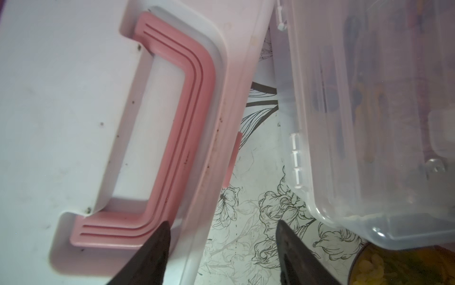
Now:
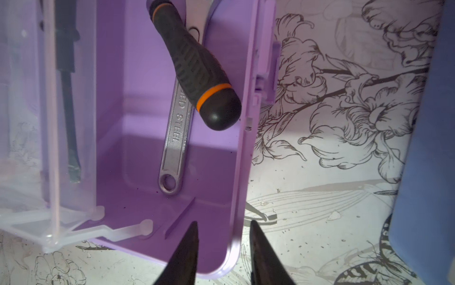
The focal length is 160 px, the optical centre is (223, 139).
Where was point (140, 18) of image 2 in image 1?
out of view
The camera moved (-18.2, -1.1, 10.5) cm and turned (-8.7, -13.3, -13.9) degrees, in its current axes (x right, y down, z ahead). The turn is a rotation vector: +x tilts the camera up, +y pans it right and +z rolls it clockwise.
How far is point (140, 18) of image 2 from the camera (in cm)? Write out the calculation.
Match in image 1: out of view, so can't triangulate
Estimated depth ≈ 16.8 cm
